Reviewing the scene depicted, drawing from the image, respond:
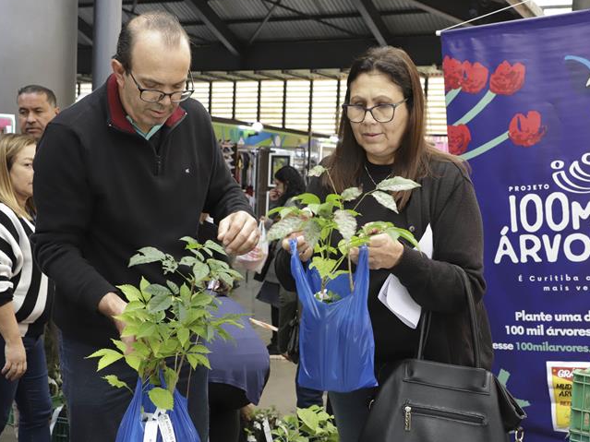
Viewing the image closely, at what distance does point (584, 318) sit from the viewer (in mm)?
3035

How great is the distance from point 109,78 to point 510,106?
1.89 metres

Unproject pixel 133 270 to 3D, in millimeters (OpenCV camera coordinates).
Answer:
(-390, 120, 1845)

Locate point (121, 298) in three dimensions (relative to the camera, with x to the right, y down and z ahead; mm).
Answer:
(-403, 180, 1776)

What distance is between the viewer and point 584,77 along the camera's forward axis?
9.95 feet

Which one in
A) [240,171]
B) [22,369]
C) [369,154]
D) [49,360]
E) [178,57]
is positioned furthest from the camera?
[240,171]

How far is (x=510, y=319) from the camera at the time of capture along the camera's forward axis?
316 cm

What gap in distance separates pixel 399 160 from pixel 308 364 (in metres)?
0.61

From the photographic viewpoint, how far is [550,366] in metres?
3.09

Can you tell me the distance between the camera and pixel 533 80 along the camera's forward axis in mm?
3140

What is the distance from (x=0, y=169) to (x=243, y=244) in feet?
5.60

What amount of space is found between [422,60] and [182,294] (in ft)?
59.7

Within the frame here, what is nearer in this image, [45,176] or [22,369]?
[45,176]

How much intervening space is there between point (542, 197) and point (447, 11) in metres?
6.06

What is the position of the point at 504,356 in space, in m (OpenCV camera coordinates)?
(0.87, 0.57, 3.18)

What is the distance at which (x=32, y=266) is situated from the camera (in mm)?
3069

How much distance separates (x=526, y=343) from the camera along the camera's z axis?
3148 mm

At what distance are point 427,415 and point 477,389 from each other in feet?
0.41

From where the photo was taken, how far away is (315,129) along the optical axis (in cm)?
2343

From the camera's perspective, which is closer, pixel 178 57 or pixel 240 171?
pixel 178 57

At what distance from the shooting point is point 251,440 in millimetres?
3779

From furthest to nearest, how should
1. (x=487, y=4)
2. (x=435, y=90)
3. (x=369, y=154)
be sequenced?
1. (x=435, y=90)
2. (x=487, y=4)
3. (x=369, y=154)
